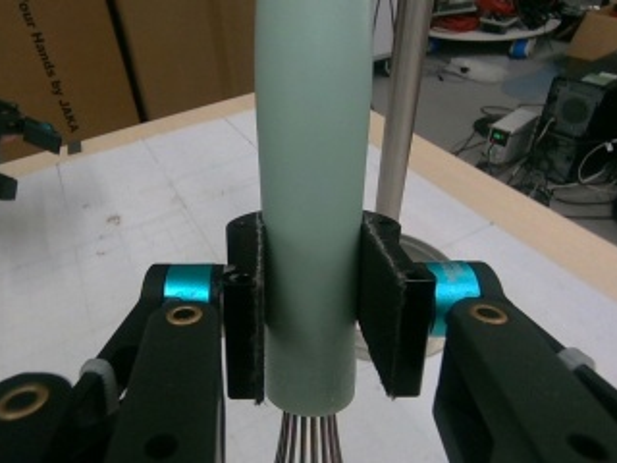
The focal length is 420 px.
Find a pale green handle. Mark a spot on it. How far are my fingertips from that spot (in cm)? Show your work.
Where the fingertips would meet: at (298, 263), depth ≈ 11.2 cm
Pale green handle: at (313, 43), depth ≈ 8.0 cm
Ahead = object depth - fingertip depth = 8.0 - 11.2 = -3.2 cm
Right of the fingertips ≈ 0.0 cm
Down from the fingertips ≈ -4.4 cm
Distance = sqrt(ahead^2 + right^2 + down^2) = sqrt((-3.2)^2 + 0.0^2 + (-4.4)^2) = 5.4 cm
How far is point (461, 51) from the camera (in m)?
2.517
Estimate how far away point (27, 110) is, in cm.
174.4
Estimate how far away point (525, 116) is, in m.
1.519
